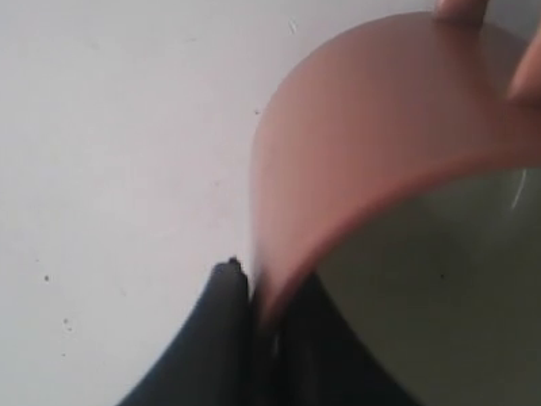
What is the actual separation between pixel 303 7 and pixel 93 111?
0.240 feet

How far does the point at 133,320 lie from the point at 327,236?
0.142 metres

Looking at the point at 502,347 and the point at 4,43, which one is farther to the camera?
the point at 4,43

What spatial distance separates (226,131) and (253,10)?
3.8 centimetres

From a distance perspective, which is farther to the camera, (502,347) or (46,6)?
(46,6)

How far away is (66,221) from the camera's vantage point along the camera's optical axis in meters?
0.215

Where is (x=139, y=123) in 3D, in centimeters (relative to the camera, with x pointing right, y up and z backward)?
(-4.1, 2.5, -20.7)

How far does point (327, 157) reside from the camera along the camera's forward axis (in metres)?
0.108

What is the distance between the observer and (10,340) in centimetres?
22.5

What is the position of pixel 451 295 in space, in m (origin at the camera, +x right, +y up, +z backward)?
(0.043, -0.022, -0.163)

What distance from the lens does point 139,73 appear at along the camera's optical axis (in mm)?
204

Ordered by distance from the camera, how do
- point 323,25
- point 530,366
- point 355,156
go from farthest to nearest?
point 323,25, point 530,366, point 355,156

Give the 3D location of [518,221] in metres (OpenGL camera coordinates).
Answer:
(0.059, -0.004, -0.161)

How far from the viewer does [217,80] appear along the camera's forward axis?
7.95 inches

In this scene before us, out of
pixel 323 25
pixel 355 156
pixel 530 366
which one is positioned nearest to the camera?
pixel 355 156

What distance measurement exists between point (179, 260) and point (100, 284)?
0.027 meters

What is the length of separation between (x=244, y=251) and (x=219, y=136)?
0.037 meters

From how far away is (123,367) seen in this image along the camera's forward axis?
0.733 feet

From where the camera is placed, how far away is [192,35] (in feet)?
0.656

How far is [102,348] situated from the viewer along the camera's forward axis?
0.223 m

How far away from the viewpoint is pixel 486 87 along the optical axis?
0.352ft

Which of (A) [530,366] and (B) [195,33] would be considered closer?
(A) [530,366]

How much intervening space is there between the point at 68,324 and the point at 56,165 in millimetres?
52
